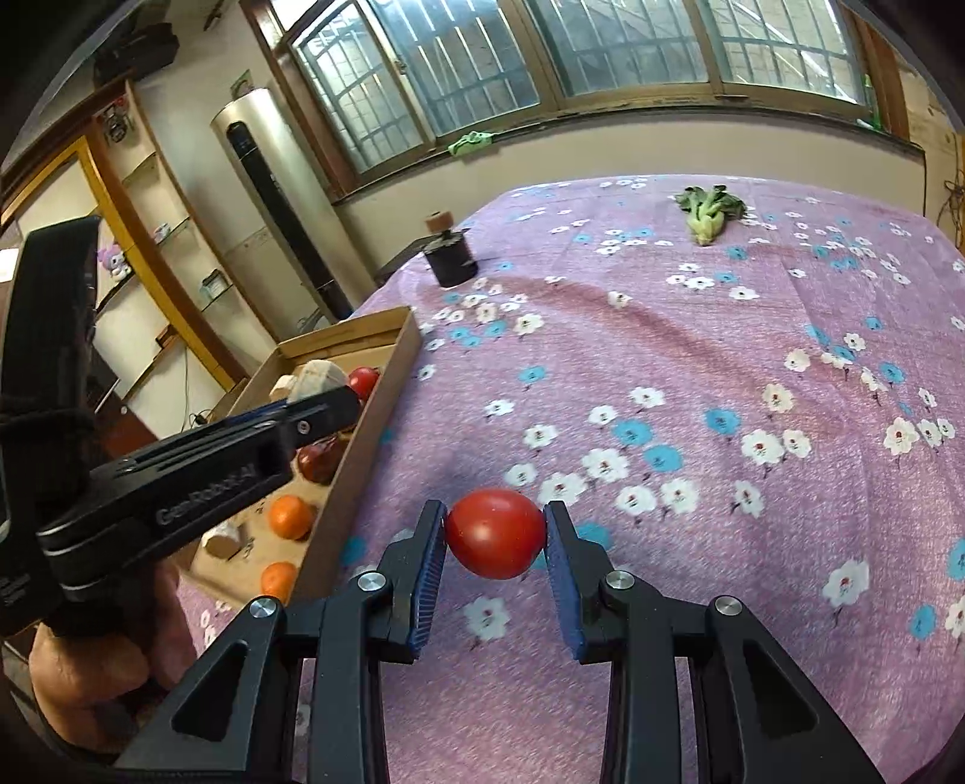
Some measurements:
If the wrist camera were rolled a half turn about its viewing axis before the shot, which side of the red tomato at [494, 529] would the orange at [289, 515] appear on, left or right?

right

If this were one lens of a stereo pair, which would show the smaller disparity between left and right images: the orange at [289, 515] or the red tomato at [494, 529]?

the orange

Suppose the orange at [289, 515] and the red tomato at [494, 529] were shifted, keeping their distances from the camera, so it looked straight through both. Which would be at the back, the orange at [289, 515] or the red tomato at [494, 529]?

the orange

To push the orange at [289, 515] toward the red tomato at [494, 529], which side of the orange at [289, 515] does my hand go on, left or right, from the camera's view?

left

